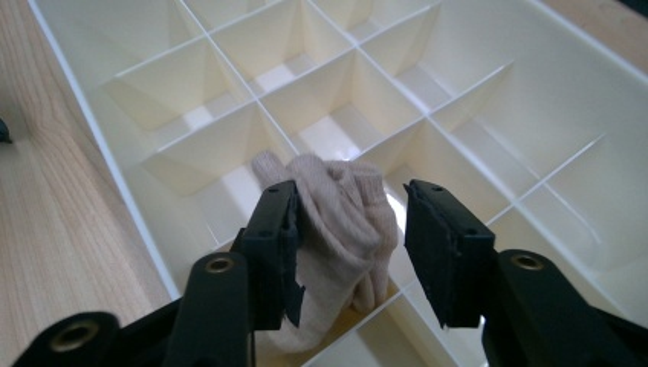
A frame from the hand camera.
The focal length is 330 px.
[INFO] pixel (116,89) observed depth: 181 mm
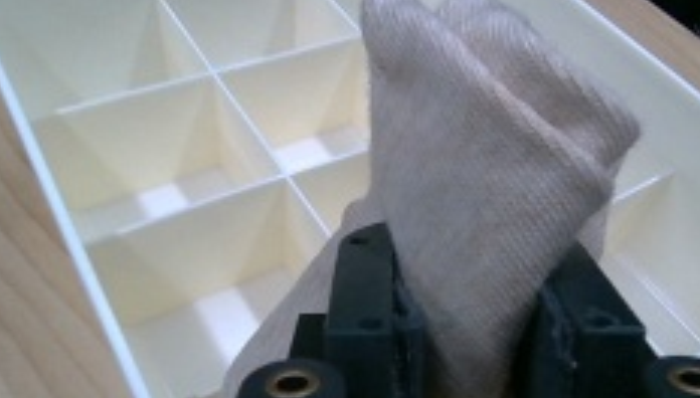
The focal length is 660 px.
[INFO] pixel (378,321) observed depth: 73 mm
